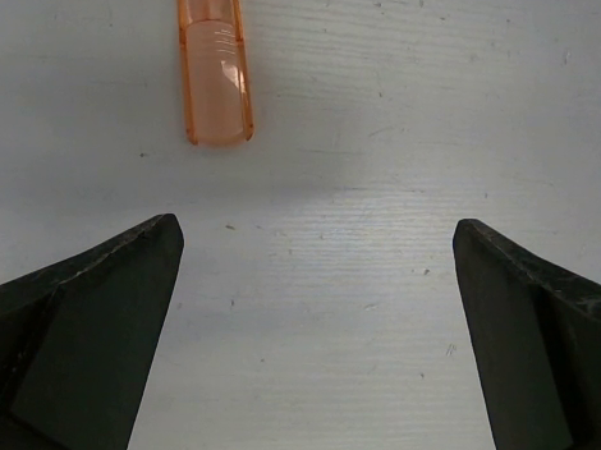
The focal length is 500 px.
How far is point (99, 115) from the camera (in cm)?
20.3
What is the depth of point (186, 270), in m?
0.22
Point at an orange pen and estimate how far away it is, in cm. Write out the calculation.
Location: (210, 27)
Opposite edges: (179, 37), (241, 31)
Apparent size = sqrt((241 - 179)**2 + (37 - 31)**2) = 62 px
Physical size ~ 2.4 cm
Distance = focal length * physical size / apparent size = 500 * 2.4 / 62 = 19.4 cm
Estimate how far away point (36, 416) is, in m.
0.08
